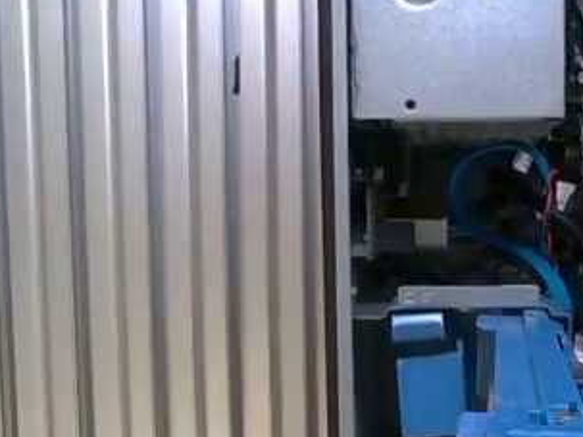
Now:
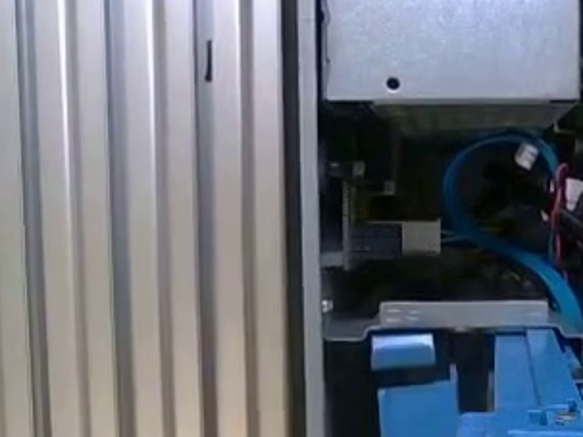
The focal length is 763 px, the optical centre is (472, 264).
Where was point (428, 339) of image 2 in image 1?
[438, 318]
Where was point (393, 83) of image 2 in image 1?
[410, 104]
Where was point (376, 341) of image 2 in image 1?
[395, 319]
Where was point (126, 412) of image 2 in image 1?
[161, 392]
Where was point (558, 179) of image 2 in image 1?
[550, 183]
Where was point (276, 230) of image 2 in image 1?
[297, 227]
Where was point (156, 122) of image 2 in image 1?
[190, 130]
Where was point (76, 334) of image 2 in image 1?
[116, 321]
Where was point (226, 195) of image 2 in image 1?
[252, 196]
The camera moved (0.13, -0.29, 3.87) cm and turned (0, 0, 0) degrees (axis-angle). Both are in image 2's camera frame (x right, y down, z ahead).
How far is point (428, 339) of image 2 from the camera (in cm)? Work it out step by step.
Match in image 1: (438, 318)
Lens distortion: small
Corrected for the turn = (438, 318) rotated by (0, 0, 0) degrees = (438, 318)
Disparity in y = 318 - 339 = -21 px
Pixels from centre = 318 - 264 = 54 px
Depth = (focal length * move down - pixels from centre * move ahead) / disparity = (763 * (-0.29) - 54 * 3.87) / (-21) = (-221.27 - 208.98) / (-21) = -430.25 / (-21) = 20.5 cm
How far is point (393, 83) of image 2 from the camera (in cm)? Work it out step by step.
Match in image 1: (410, 104)
Lens distortion: small
Corrected for the turn = (410, 104) rotated by (0, 0, 0) degrees = (410, 104)
Disparity in y = 104 - 83 = 21 px
Pixels from centre = 104 - 264 = -160 px
Depth = (focal length * move down - pixels from centre * move ahead) / disparity = (763 * (-0.29) - (-160) * 3.87) / 21 = (-221.27 - (-619.2)) / 21 = 397.93 / 21 = 18.9 cm
